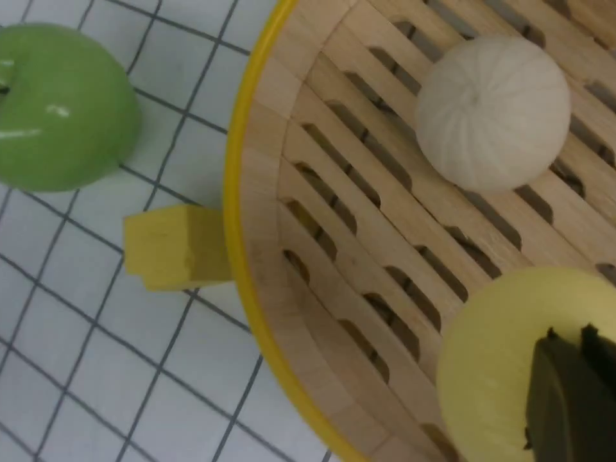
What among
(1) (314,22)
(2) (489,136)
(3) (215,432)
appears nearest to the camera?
(2) (489,136)

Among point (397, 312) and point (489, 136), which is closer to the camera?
point (489, 136)

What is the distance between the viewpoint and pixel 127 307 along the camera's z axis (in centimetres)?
37.1

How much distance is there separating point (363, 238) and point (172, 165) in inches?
6.13

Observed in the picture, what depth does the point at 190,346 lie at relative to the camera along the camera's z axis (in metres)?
0.34

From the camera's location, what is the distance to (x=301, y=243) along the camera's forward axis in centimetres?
27.9

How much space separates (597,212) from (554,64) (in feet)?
0.20

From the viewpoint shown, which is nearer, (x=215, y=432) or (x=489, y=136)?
(x=489, y=136)

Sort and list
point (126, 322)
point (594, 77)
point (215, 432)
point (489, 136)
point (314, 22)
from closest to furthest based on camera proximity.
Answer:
point (489, 136) → point (594, 77) → point (314, 22) → point (215, 432) → point (126, 322)

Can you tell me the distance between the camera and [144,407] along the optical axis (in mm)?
353

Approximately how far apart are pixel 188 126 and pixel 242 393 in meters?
0.17

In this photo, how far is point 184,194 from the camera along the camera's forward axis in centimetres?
36.2

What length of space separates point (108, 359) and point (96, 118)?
15.1cm

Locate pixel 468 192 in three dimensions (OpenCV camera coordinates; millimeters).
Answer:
(70, -17, 252)

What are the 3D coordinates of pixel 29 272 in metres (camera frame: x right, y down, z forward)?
(-0.192, 0.029, 0.417)

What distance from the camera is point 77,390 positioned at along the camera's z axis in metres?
0.38

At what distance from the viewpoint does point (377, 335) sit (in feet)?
0.84

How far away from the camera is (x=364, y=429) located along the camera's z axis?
23.8 centimetres

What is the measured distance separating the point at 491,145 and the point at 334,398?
4.84 inches

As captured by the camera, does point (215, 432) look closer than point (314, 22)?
No

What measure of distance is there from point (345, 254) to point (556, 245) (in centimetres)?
9.2

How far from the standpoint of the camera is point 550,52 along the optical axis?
244 mm

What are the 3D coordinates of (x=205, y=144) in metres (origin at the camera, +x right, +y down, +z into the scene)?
(-0.062, -0.053, 0.361)
